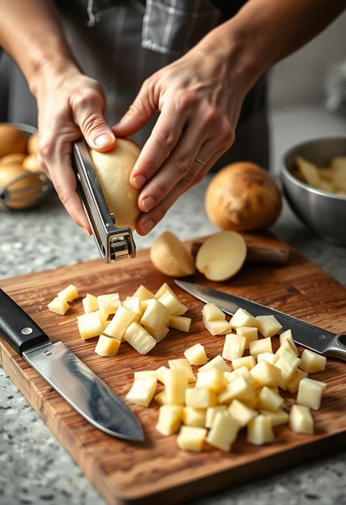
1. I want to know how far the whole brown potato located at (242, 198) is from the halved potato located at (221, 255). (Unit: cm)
My estimate is 8 cm.
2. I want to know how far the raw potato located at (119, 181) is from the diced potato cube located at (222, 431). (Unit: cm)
My estimate is 27 cm.
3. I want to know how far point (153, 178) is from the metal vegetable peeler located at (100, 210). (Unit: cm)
My estimate is 7 cm.
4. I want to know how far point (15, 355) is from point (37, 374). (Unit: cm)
My estimate is 4 cm.
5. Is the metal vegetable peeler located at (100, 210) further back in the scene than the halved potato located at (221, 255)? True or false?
False.
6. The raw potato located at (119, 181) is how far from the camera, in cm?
Looks like 95 cm.
